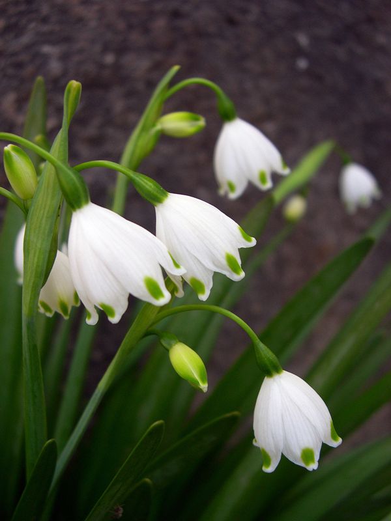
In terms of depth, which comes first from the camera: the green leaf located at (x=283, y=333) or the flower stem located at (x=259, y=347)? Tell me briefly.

The nearer one is the flower stem.

